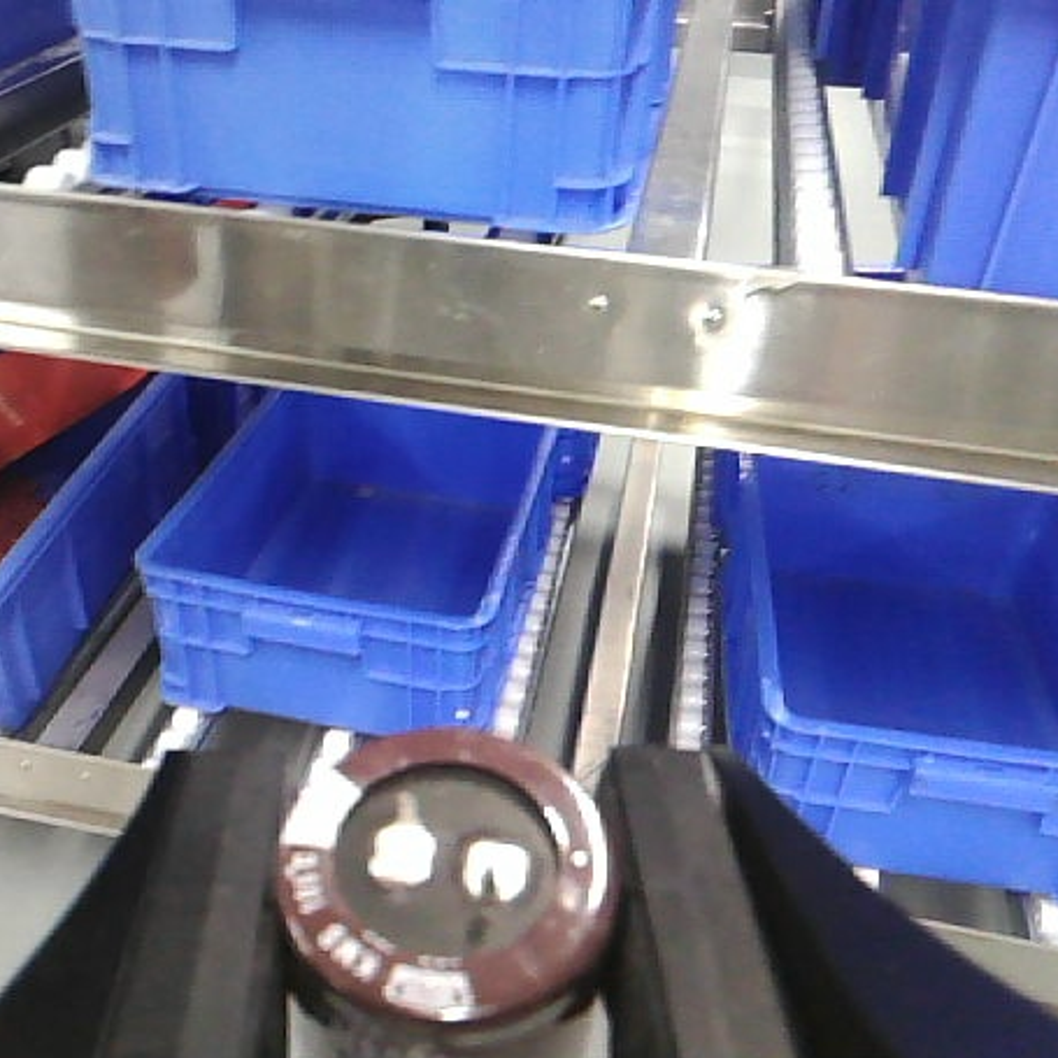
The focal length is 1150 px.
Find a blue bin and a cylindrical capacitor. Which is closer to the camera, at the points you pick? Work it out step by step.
Blue bin: pixel (952, 684), depth ~ 114.6 cm
Cylindrical capacitor: pixel (447, 873), depth ~ 9.8 cm
Compare the depths: 9.8 < 114.6
Answer: cylindrical capacitor
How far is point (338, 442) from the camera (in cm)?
138.0
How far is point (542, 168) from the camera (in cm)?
66.1
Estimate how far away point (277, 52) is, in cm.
63.4
